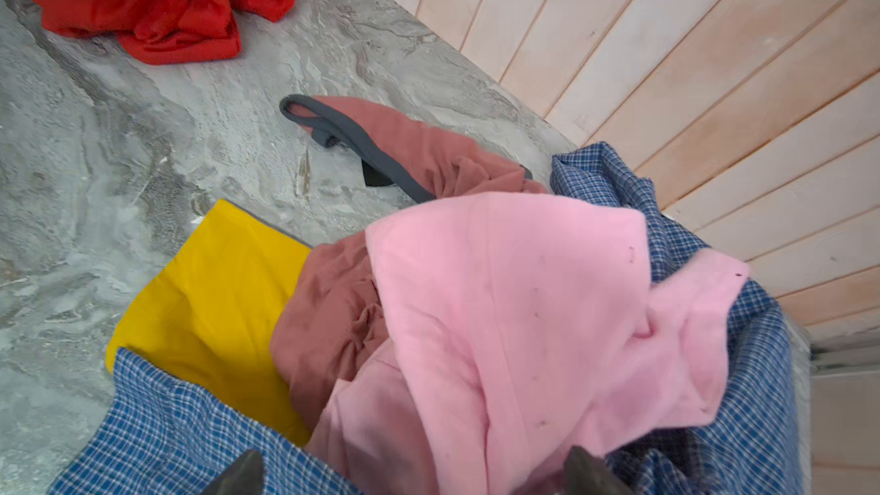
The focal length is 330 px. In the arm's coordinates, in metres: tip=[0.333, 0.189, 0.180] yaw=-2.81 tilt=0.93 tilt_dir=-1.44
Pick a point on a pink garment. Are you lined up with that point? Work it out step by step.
Pink garment: at (483, 420)
Going straight down, the gripper lands at: (374, 457)
Error right in the picture: about 0.040 m
Error up in the picture: about 0.013 m
Picture right, in the arm's axes = (cos(yaw), sin(yaw)) = (cos(-2.81), sin(-2.81)) = (-0.946, -0.326)
Picture up, in the arm's axes = (-sin(yaw), cos(yaw)) = (0.326, -0.946)
Move = error right * picture right + error up * picture up = 0.040 * (-0.946, -0.326) + 0.013 * (0.326, -0.946) = (-0.034, -0.025) m
Goal = tip + move = (0.333, 0.189) + (-0.034, -0.025) = (0.299, 0.164) m
Distance to move = sqrt((-0.034)^2 + (-0.025)^2) = 0.042 m
Lined up (within 0.02 m)? 0.042 >= 0.02, so no
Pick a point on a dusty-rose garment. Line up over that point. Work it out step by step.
Dusty-rose garment: at (332, 325)
Going straight down, the gripper lands at: (374, 457)
Error right in the picture: about -0.022 m
Error up in the picture: about 0.068 m
Picture right, in the arm's axes = (cos(yaw), sin(yaw)) = (cos(-2.81), sin(-2.81)) = (-0.946, -0.326)
Picture up, in the arm's axes = (-sin(yaw), cos(yaw)) = (0.326, -0.946)
Move = error right * picture right + error up * picture up = -0.022 * (-0.946, -0.326) + 0.068 * (0.326, -0.946) = (0.043, -0.057) m
Goal = tip + move = (0.333, 0.189) + (0.043, -0.057) = (0.376, 0.132) m
Distance to move = sqrt(0.043^2 + (-0.057)^2) = 0.071 m
Already lined up (within 0.02 m)? 0.071 >= 0.02, so no
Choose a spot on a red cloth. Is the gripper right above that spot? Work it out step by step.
Red cloth: at (174, 25)
Going straight down, the gripper lands at: (374, 457)
Error right in the picture: about -0.184 m
Error up in the picture: about 0.328 m
Picture right, in the arm's axes = (cos(yaw), sin(yaw)) = (cos(-2.81), sin(-2.81)) = (-0.946, -0.326)
Picture up, in the arm's axes = (-sin(yaw), cos(yaw)) = (0.326, -0.946)
Move = error right * picture right + error up * picture up = -0.184 * (-0.946, -0.326) + 0.328 * (0.326, -0.946) = (0.281, -0.250) m
Goal = tip + move = (0.333, 0.189) + (0.281, -0.250) = (0.614, -0.061) m
Distance to move = sqrt(0.281^2 + (-0.250)^2) = 0.376 m
Lined up (within 0.02 m)? 0.376 >= 0.02, so no
